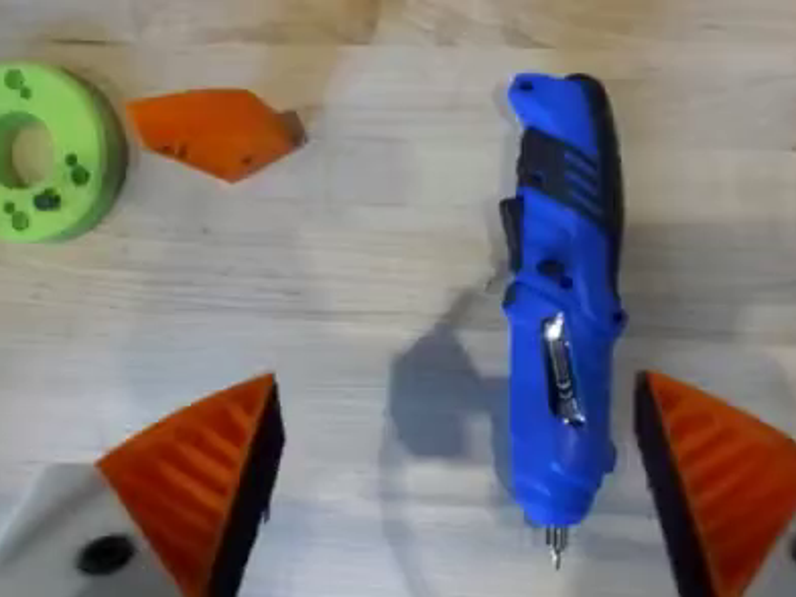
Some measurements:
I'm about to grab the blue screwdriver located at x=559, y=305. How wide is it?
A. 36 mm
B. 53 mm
B. 53 mm
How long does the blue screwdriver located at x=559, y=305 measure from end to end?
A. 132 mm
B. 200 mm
B. 200 mm
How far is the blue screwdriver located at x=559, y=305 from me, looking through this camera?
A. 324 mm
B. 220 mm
A. 324 mm
